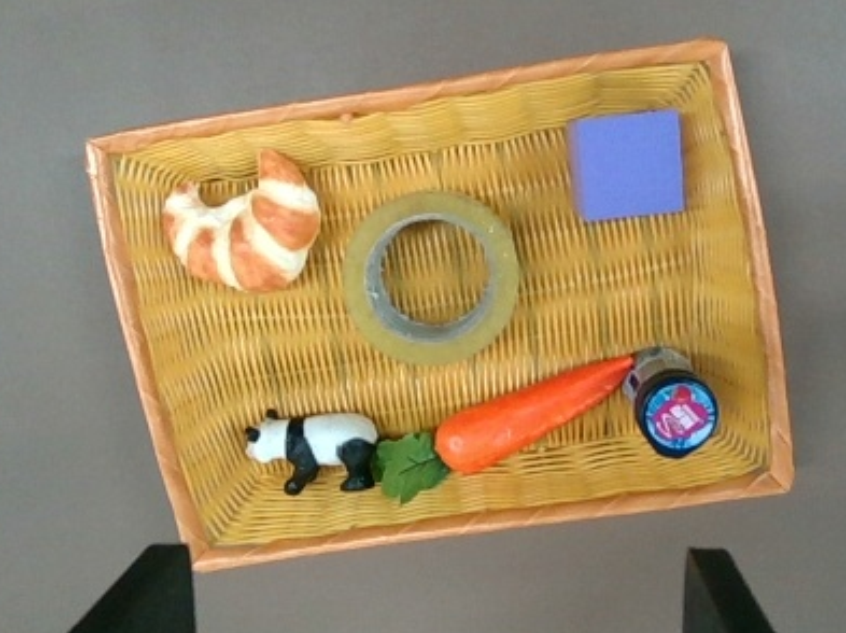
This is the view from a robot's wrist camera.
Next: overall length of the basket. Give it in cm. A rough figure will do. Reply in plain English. In the real world, the longest dimension of the basket is about 40 cm.
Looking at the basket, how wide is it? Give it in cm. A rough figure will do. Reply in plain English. The estimated width of the basket is 28 cm.
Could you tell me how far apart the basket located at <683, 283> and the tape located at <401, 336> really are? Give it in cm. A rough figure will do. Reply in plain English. The estimated distance from the tape located at <401, 336> to the basket located at <683, 283> is 19 cm.
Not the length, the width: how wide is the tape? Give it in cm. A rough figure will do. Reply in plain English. Measured across, the tape comes to 11 cm.
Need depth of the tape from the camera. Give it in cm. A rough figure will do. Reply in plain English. The depth of the tape is 53 cm.
